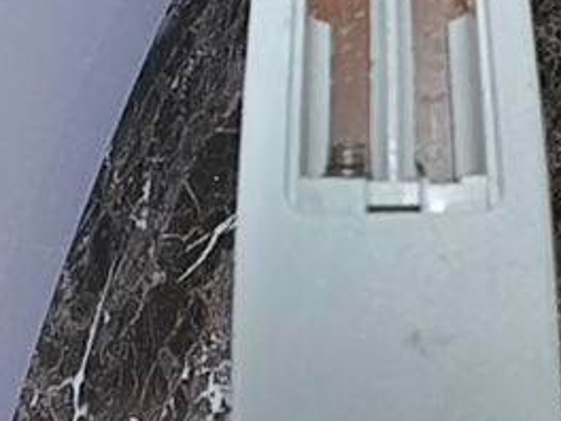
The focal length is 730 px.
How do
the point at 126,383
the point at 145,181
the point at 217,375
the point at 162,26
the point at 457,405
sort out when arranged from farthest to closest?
the point at 162,26, the point at 145,181, the point at 126,383, the point at 217,375, the point at 457,405

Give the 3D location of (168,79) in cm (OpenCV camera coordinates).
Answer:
(-9.6, -10.9, 61.2)

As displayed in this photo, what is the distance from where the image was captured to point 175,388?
0.47 meters

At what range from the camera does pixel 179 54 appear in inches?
24.24

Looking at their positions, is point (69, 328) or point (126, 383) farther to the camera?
point (69, 328)

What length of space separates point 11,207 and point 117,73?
0.532 ft

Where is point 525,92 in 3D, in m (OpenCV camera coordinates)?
(0.028, -0.013, 0.079)

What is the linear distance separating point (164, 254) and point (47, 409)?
177mm

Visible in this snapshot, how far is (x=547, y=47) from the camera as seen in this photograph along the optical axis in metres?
0.36

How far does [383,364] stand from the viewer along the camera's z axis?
0.07 m

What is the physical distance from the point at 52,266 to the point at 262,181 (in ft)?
2.02

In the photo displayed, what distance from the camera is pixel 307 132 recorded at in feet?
0.28

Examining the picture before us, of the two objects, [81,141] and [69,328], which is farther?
[81,141]

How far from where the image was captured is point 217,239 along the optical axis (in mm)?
494

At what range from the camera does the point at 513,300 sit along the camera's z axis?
0.07 metres

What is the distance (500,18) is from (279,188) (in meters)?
0.03

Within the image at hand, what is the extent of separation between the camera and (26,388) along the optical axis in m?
0.60

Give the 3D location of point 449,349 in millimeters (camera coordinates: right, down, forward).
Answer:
(17, 15, 73)

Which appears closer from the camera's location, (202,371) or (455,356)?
(455,356)

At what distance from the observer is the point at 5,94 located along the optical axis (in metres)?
0.60

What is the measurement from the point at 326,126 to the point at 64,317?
1.824ft

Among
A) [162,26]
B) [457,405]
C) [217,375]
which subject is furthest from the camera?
[162,26]
